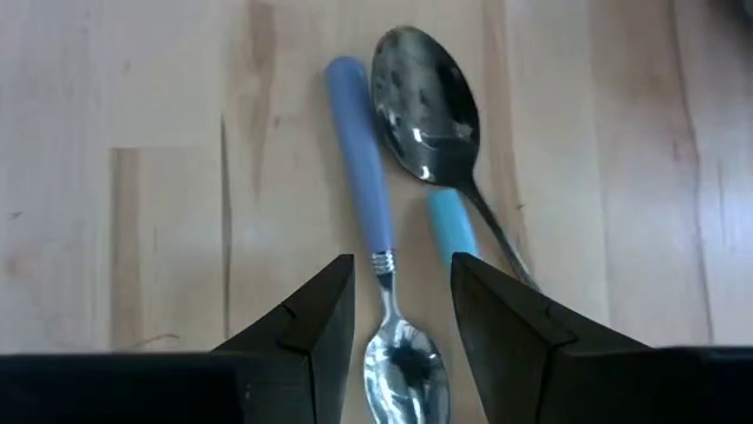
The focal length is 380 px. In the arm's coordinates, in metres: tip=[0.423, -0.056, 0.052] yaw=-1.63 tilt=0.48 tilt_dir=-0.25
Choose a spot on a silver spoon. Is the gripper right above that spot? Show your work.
Silver spoon: at (404, 366)
Where the gripper would land: (387, 266)
Error right in the image ≈ 0.006 m
Error up in the image ≈ -0.041 m
Image right, in the arm's axes = (cos(yaw), sin(yaw)) = (cos(-1.63), sin(-1.63)) = (-0.059, -0.998)
Image up, in the arm's axes = (-sin(yaw), cos(yaw)) = (0.998, -0.059)
Move = error right × image right + error up × image up = 0.006 × (-0.059, -0.998) + (-0.041) × (0.998, -0.059) = (-0.041, -0.004) m
Goal = tip + move = (0.423, -0.056) + (-0.041, -0.004) = (0.382, -0.060) m
Length of the move = √((-0.041)² + (-0.004)²) = 0.041 m
Lined up (within 0.02 m)? 0.041 ≥ 0.02, so no
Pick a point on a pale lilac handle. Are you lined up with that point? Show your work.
Pale lilac handle: at (348, 98)
Where the gripper would land: (387, 266)
Error right in the image ≈ -0.017 m
Error up in the image ≈ 0.071 m
Image right, in the arm's axes = (cos(yaw), sin(yaw)) = (cos(-1.63), sin(-1.63)) = (-0.059, -0.998)
Image up, in the arm's axes = (-sin(yaw), cos(yaw)) = (0.998, -0.059)
Move = error right × image right + error up × image up = -0.017 × (-0.059, -0.998) + 0.071 × (0.998, -0.059) = (0.072, 0.013) m
Goal = tip + move = (0.423, -0.056) + (0.072, 0.013) = (0.495, -0.043) m
Length of the move = √(0.072² + 0.013²) = 0.073 m
Lined up (within 0.02 m)? 0.073 ≥ 0.02, so no
